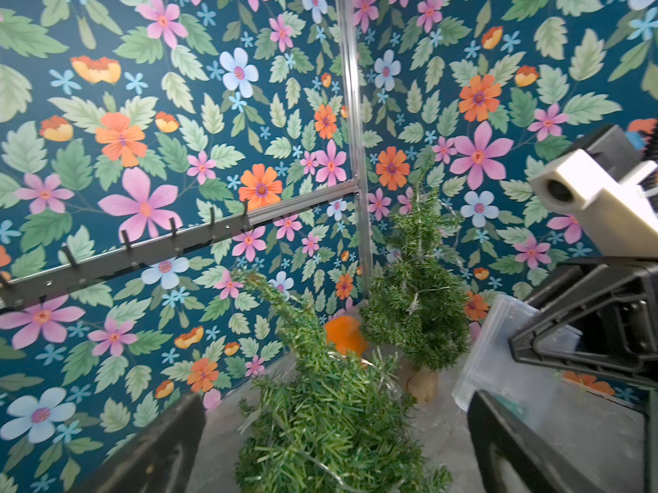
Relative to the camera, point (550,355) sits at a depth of 0.170 m.
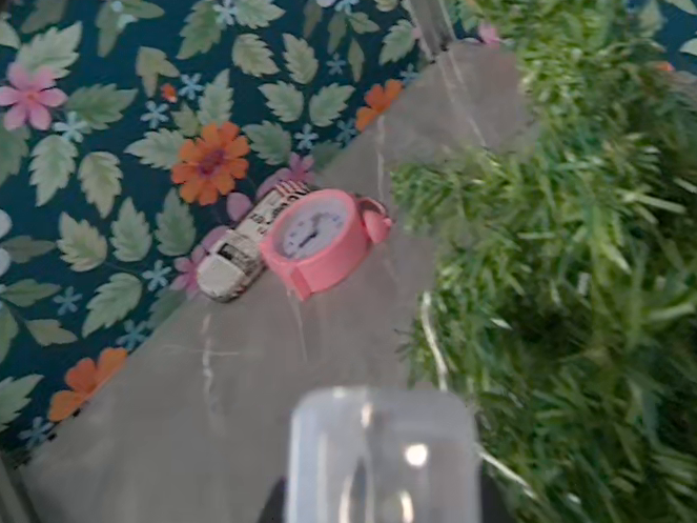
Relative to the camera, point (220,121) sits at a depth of 0.872 m.
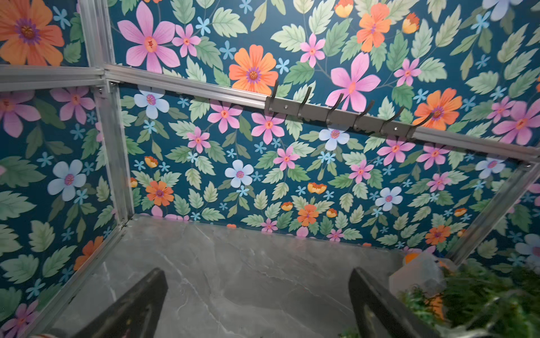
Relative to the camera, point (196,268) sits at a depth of 0.486 m.
